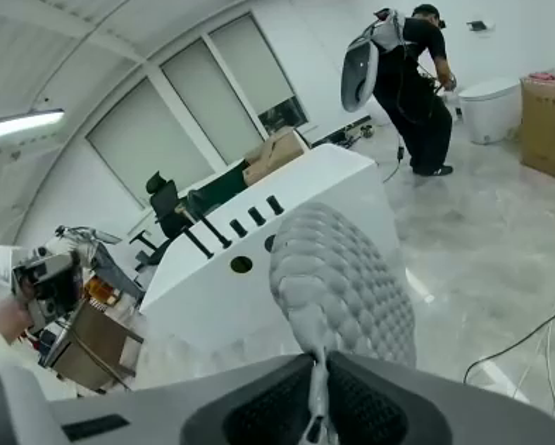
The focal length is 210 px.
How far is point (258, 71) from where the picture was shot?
10.760 ft

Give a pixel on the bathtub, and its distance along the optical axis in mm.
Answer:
[269,230], 978 mm

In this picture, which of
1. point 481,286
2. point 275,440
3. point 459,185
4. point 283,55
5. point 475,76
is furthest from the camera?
point 283,55

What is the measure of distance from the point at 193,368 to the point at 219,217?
43.14 inches

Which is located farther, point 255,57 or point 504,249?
point 255,57

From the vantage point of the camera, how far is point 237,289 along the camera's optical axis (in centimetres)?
111.0

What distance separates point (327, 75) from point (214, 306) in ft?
12.509

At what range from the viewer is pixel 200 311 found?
1.155m

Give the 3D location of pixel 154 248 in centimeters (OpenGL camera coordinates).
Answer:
(-147.8, -27.6, -244.4)

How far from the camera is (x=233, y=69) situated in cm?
323.9

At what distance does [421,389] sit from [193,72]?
14.081 ft

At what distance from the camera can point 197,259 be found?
43.86 inches

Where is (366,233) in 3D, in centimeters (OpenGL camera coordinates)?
(46.5, -4.9, -104.2)

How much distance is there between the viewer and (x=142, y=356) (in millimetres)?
1808

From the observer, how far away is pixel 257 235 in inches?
38.71

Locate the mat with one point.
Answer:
(337,282)

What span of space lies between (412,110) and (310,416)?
61.49 inches

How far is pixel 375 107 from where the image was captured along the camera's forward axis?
112.56 inches

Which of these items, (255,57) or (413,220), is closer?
(413,220)
